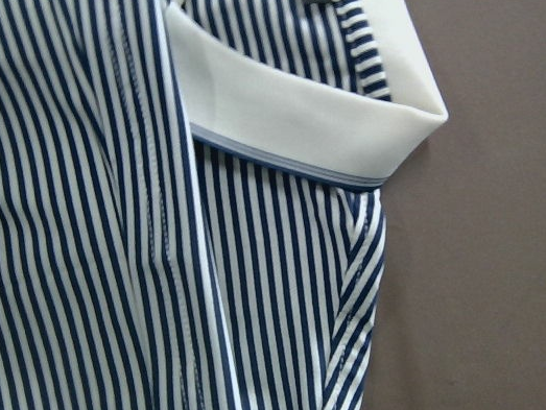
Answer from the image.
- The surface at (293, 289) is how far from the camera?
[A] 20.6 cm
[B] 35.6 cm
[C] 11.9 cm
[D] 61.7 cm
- [A] 20.6 cm
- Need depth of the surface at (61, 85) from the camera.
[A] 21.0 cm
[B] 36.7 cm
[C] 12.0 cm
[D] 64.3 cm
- [A] 21.0 cm
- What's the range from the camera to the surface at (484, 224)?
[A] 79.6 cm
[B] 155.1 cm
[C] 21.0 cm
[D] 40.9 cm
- [C] 21.0 cm
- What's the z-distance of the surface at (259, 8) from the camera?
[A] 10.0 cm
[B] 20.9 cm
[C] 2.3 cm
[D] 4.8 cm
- [B] 20.9 cm
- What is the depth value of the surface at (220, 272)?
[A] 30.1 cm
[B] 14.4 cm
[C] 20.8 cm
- [C] 20.8 cm
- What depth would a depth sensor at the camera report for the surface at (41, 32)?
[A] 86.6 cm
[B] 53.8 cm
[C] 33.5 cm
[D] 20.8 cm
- [D] 20.8 cm
